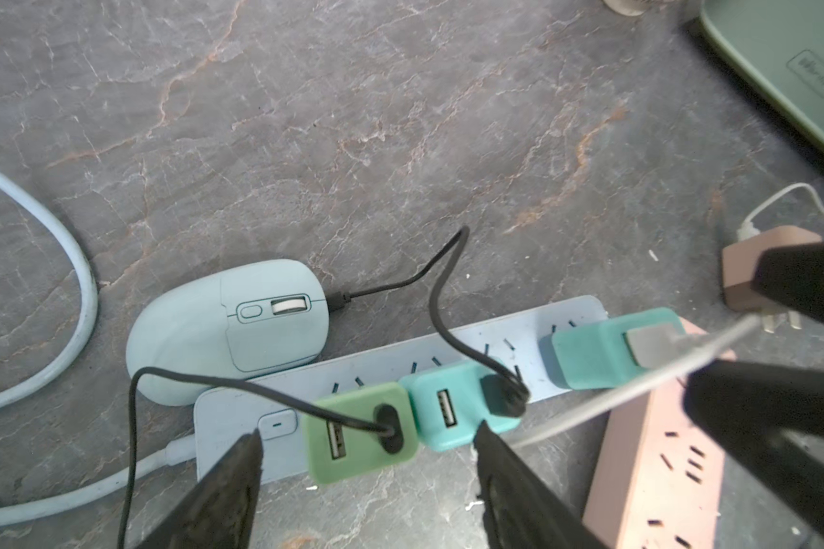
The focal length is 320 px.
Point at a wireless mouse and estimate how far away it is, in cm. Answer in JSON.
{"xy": [241, 323], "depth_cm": 16.1}
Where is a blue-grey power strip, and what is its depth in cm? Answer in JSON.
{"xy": [231, 412], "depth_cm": 15.5}
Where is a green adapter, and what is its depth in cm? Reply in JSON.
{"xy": [346, 452], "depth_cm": 11.3}
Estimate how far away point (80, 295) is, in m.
0.192
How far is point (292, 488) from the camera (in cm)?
17.1
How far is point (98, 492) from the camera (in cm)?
15.7
